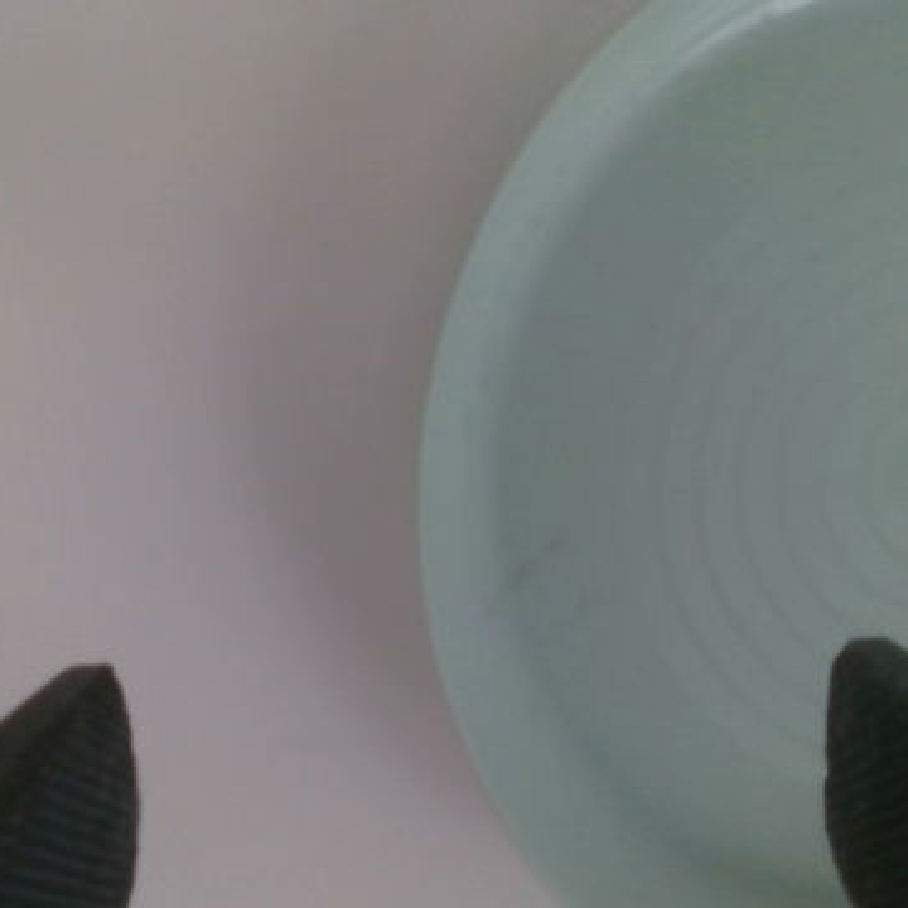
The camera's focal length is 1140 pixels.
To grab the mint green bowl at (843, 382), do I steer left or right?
Going by the photo, right.
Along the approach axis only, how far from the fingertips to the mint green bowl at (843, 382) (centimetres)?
Roughly 7.9cm.
